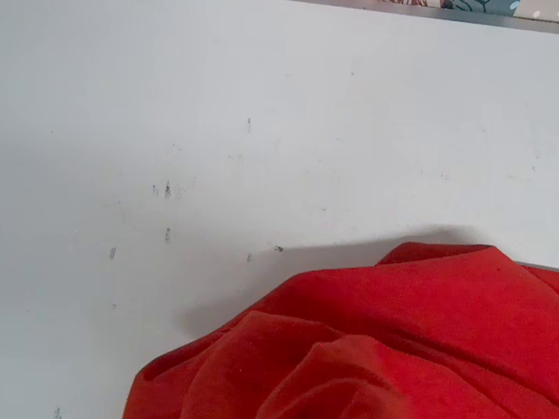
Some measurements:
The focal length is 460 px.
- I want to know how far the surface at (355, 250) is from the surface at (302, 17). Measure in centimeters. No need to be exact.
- ~24 centimeters
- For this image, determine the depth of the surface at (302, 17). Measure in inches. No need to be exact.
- ~19 inches
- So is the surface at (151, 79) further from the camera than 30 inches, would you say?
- nope
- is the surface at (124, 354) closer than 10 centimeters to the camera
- nope
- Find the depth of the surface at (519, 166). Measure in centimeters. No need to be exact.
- ~41 centimeters
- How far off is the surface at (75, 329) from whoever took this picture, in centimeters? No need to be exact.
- ~32 centimeters
